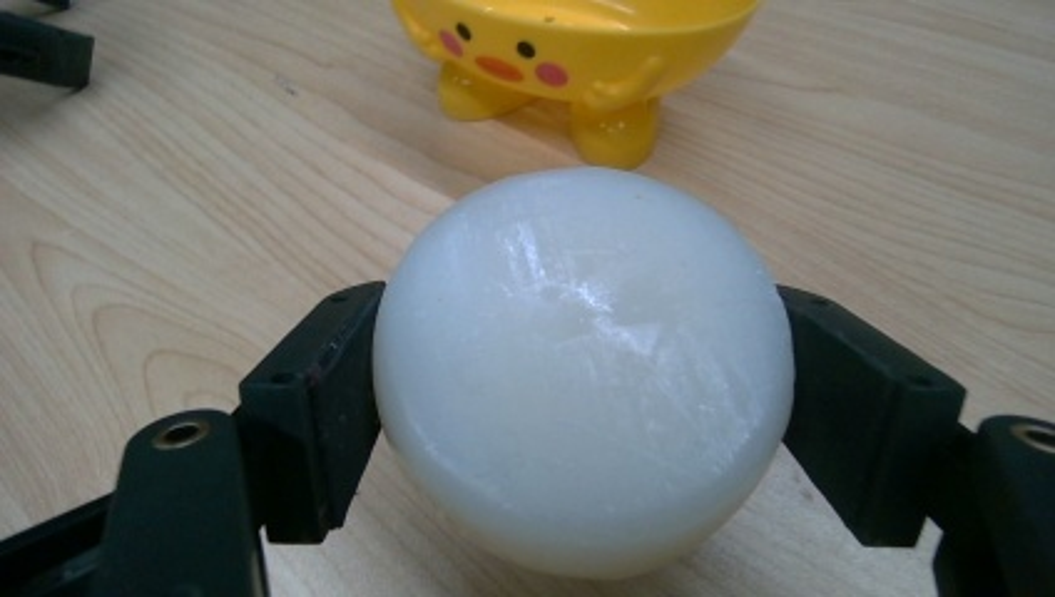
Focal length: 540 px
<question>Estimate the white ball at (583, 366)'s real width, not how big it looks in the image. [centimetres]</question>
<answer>roughly 5.9 centimetres</answer>
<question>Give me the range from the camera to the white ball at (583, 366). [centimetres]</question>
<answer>roughly 7.3 centimetres</answer>
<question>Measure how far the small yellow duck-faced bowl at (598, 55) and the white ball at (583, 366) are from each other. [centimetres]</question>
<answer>roughly 10.8 centimetres</answer>
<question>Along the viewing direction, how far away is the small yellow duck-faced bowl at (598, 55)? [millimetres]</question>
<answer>roughly 148 millimetres</answer>
